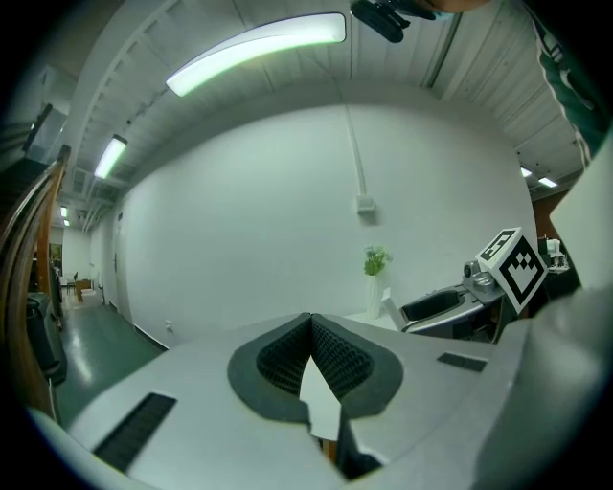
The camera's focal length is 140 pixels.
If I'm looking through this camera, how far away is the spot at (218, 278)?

89 cm

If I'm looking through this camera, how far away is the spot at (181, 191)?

103 cm

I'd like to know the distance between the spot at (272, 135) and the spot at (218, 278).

109 cm

